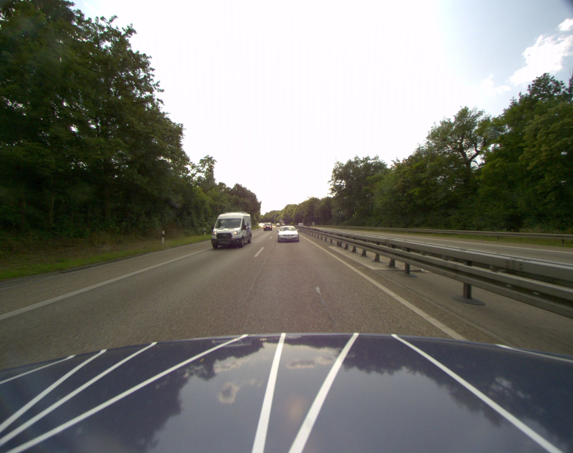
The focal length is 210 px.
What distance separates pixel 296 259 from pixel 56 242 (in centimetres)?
1221

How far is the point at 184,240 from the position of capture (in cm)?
2089

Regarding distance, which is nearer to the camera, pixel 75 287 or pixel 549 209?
pixel 75 287

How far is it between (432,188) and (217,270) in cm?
2803

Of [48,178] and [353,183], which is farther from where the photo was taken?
[353,183]

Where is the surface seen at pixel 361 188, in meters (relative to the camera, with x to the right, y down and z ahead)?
(20.11, -10.22, 57.99)

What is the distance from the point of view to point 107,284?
6365 millimetres

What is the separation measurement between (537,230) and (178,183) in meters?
31.0

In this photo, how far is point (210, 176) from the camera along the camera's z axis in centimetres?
5250

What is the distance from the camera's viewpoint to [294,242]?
728 inches

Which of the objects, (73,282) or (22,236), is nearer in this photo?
(73,282)

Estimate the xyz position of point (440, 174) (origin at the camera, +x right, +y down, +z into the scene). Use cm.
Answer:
(1806, -618, 2552)

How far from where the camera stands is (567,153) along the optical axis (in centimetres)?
1537

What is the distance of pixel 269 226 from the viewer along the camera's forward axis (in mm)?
48750

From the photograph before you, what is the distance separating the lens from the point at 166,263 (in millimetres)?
9725

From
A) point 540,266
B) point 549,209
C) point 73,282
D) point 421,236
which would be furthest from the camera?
point 421,236

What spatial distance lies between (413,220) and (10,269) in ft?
129

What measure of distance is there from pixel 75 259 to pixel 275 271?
9.74 m

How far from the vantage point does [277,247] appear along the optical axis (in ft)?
48.5

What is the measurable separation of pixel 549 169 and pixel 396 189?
17.2m

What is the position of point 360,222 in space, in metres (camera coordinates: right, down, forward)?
(18.56, -1.14, 54.26)

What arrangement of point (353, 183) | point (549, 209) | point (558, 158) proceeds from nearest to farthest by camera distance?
point (558, 158)
point (549, 209)
point (353, 183)

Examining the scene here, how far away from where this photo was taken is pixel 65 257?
32.6 ft
